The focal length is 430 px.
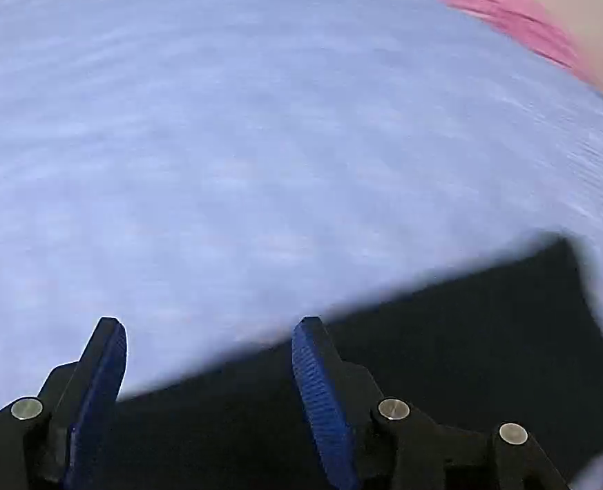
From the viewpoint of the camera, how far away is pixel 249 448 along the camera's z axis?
0.26 meters

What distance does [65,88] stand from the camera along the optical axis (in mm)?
454

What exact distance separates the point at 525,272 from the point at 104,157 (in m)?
0.40

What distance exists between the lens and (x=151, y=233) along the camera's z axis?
336mm

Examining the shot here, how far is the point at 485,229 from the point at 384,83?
19.3 cm

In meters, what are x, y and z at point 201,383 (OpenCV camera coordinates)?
(-0.065, 0.097, 0.278)

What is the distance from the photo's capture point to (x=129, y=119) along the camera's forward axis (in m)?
0.41

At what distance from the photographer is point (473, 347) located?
293 millimetres

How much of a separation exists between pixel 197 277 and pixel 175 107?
8.06 inches

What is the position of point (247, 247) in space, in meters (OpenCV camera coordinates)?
(-0.042, 0.002, 0.331)

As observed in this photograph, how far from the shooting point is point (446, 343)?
0.29m

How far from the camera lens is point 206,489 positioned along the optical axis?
24.2cm

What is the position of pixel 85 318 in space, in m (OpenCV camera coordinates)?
(-0.164, 0.060, 0.296)

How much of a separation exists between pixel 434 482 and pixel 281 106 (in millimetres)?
394

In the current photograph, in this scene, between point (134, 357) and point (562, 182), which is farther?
point (562, 182)

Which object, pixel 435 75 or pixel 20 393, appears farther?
pixel 435 75

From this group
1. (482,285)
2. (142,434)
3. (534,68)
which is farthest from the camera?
(534,68)

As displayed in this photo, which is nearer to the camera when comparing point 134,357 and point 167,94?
point 134,357

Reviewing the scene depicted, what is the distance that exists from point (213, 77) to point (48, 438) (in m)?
0.44

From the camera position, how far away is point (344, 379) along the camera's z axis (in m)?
0.10

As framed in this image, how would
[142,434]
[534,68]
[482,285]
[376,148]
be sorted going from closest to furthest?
[142,434] → [482,285] → [376,148] → [534,68]

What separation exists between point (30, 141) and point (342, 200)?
350mm

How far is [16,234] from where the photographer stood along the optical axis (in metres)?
0.34
